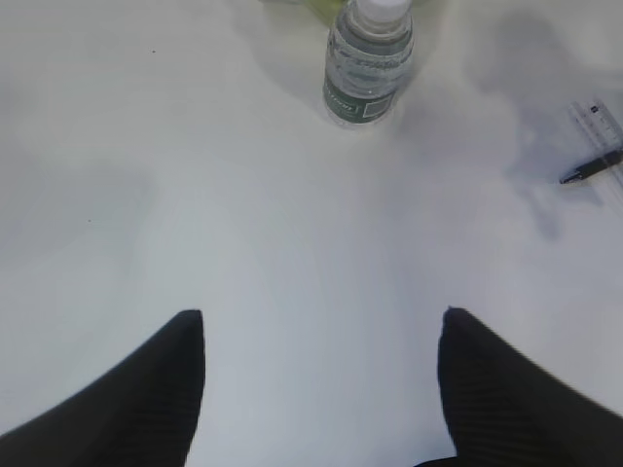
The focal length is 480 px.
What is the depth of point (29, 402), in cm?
40.0
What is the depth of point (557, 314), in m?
0.41
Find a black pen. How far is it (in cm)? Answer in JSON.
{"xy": [600, 164], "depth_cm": 42.3}
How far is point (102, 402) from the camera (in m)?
0.08
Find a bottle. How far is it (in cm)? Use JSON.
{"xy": [371, 36], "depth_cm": 29.2}
